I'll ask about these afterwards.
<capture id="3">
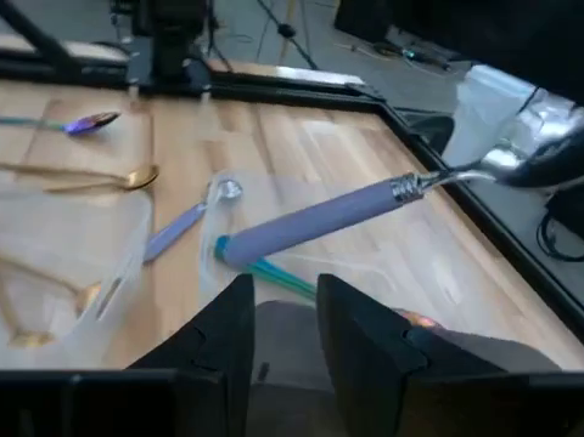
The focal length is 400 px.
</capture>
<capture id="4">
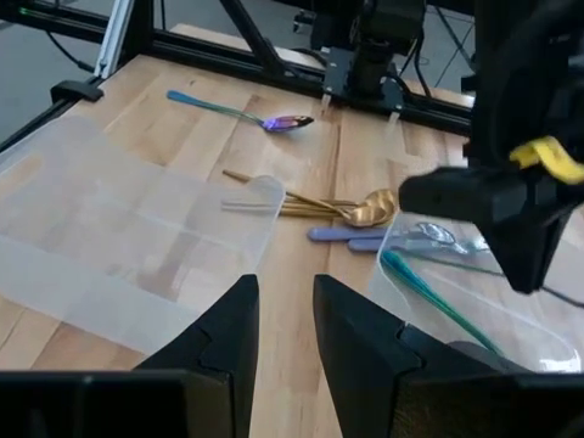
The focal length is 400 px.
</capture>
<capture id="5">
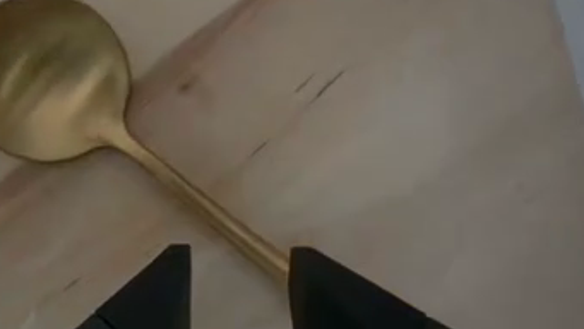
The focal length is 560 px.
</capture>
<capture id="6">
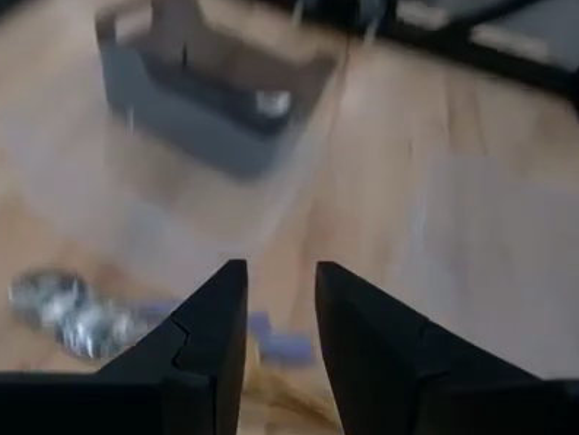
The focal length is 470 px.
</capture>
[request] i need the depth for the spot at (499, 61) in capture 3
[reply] About 14.4 centimeters.
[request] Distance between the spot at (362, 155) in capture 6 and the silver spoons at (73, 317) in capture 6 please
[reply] About 31.2 centimeters.
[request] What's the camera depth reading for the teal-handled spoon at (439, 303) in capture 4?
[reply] About 34.7 centimeters.
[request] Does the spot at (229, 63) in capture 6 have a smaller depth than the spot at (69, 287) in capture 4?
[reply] No.
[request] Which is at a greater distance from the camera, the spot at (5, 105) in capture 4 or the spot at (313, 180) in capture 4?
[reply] The spot at (5, 105) in capture 4.
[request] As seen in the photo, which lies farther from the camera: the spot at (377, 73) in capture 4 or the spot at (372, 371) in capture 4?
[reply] The spot at (377, 73) in capture 4.
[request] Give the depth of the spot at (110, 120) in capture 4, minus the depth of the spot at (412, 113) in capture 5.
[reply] 31.4 centimeters.
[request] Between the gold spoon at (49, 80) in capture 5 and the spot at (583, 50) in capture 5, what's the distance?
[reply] About 13.5 centimeters.
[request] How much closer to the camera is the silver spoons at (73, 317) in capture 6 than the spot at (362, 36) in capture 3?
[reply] 447.9 centimeters.
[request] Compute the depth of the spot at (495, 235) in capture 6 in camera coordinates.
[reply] About 45.3 centimeters.
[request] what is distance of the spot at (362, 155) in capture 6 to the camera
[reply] About 48.3 centimeters.
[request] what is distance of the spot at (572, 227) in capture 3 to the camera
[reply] About 233.2 centimeters.
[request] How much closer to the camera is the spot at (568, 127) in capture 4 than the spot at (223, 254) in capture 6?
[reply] 13.0 centimeters.
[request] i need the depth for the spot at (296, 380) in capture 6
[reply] About 30.3 centimeters.
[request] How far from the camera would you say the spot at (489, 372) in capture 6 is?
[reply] About 6.2 centimeters.
